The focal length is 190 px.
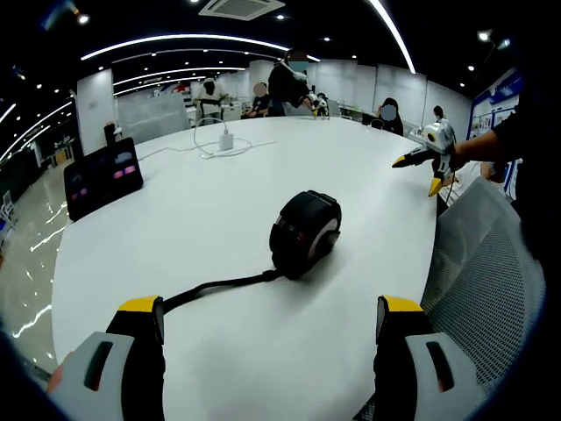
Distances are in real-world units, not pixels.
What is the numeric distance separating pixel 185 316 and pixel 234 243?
123 millimetres

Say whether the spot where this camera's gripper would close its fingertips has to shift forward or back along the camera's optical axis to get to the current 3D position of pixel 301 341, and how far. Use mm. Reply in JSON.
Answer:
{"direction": "forward", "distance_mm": 29}

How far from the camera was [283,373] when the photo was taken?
0.394 feet

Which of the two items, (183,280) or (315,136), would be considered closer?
(183,280)

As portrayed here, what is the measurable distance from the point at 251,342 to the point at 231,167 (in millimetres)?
418

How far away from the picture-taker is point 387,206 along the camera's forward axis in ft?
1.134

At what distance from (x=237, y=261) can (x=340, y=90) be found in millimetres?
6709

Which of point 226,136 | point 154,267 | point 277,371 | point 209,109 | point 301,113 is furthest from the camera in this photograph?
point 209,109

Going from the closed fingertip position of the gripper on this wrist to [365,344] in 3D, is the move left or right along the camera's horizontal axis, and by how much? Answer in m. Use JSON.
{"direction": "right", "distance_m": 0.090}

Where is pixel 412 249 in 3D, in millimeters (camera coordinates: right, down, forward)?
(227, 60, 244)

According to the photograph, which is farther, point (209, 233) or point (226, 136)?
point (226, 136)

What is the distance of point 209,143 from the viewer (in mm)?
667

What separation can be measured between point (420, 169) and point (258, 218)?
74.7 cm

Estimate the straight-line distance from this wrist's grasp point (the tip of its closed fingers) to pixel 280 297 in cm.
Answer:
7.6

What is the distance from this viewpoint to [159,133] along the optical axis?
3.027 ft

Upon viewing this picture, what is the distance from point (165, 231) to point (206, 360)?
21.0 cm

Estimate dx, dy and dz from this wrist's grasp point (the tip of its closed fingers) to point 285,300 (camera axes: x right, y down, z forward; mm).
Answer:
(6, 34, 67)

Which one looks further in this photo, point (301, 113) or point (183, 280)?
point (301, 113)

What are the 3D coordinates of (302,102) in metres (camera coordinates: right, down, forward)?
(0.235, -0.977, 1.410)

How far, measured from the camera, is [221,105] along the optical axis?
2601mm

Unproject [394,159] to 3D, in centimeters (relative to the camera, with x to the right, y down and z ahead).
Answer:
(50.8, -23.4, 65.9)

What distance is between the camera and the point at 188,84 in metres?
4.995

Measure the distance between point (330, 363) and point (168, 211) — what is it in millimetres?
337

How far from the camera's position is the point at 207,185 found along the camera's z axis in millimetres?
384

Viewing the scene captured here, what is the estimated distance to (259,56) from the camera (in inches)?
182.65

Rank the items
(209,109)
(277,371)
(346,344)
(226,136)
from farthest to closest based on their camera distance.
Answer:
(209,109) > (226,136) > (346,344) > (277,371)

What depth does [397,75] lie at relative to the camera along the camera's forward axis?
131.87 inches
